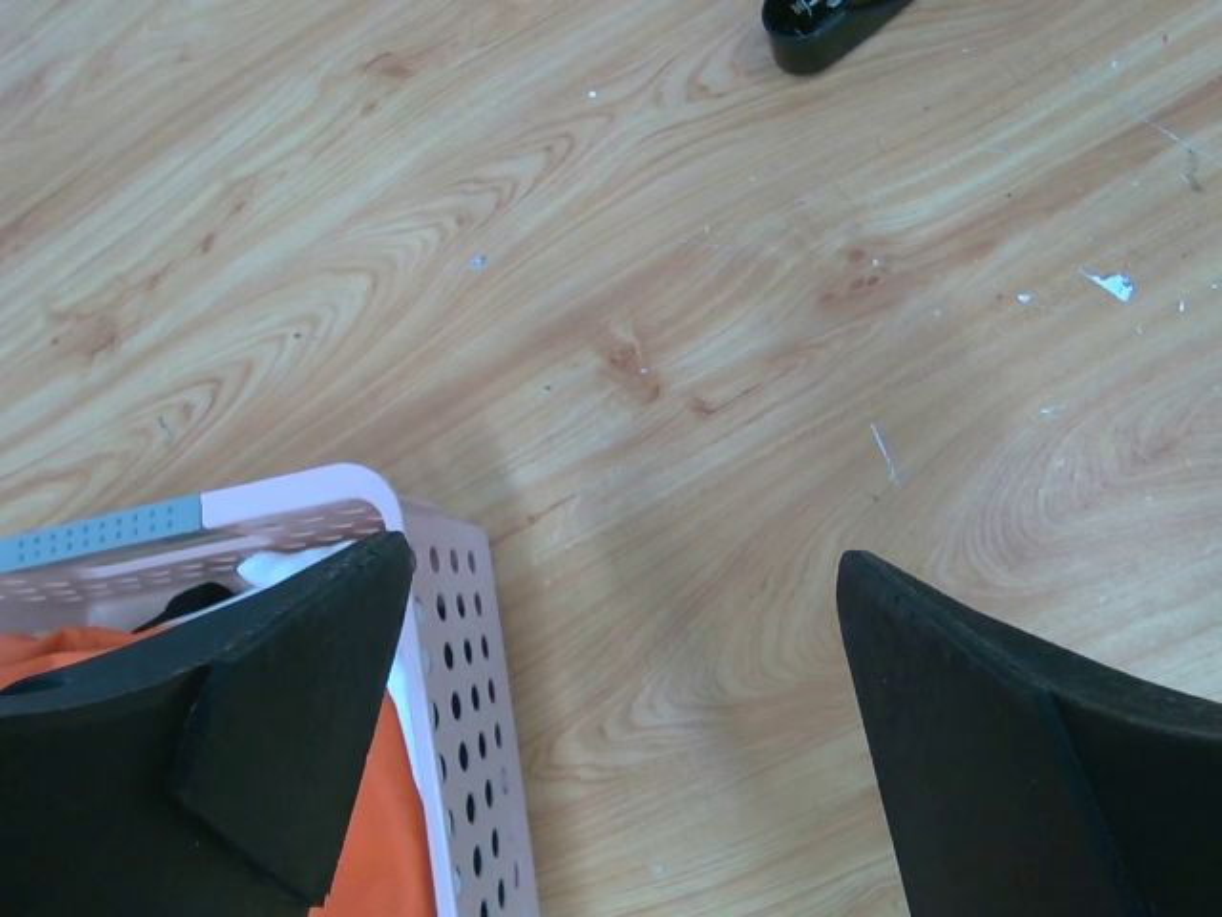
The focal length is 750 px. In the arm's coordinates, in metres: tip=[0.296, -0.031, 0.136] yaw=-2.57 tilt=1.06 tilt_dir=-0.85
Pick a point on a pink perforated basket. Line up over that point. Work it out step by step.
Pink perforated basket: pixel (107, 572)
Going straight down, the gripper lands at: (711, 575)
Gap right in the picture ≈ -0.202 m
Gap up in the picture ≈ -0.004 m
Picture right, in the arm's axes = (cos(yaw), sin(yaw)) = (cos(-2.57), sin(-2.57)) = (-0.841, -0.541)
Picture up, in the arm's axes = (-sin(yaw), cos(yaw)) = (0.541, -0.841)
Move = gap right · picture right + gap up · picture up = -0.202 · (-0.841, -0.541) + (-0.004) · (0.541, -0.841) = (0.168, 0.113) m
New position = tip + move = (0.296, -0.031) + (0.168, 0.113) = (0.464, 0.082) m
Distance to move = √(0.168² + 0.113²) = 0.202 m
Lined up before moving (within 0.02 m)? 0.202 ≥ 0.02, so no
